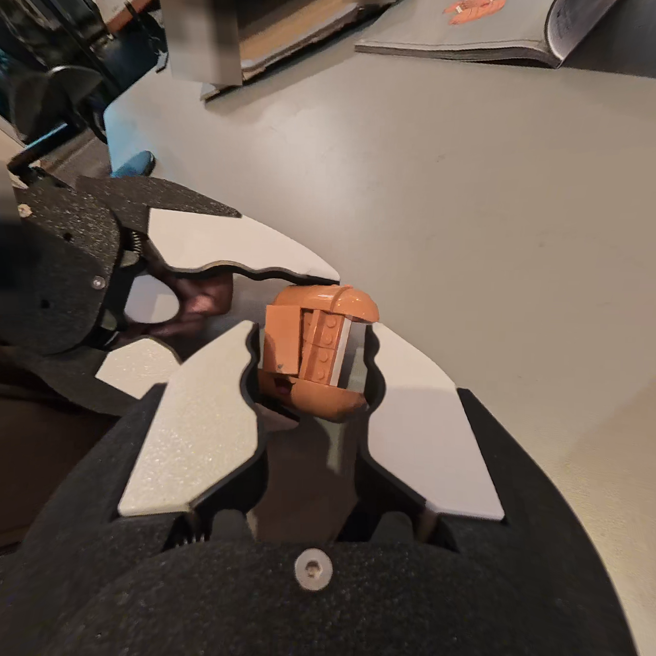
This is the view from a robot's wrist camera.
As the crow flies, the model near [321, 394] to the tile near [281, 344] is 1.2 in.
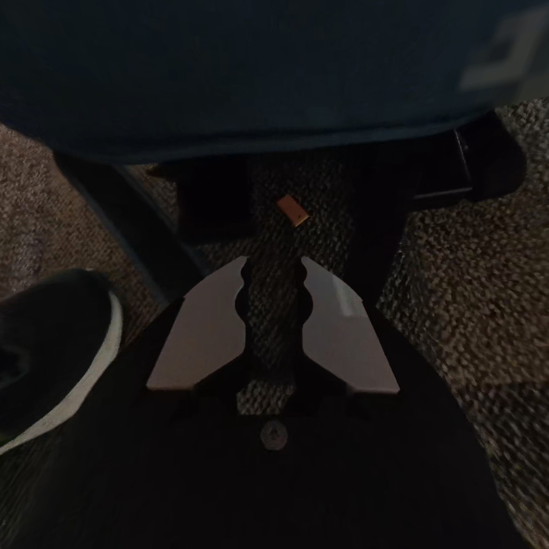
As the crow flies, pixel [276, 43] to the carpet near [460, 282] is 8.8 in.
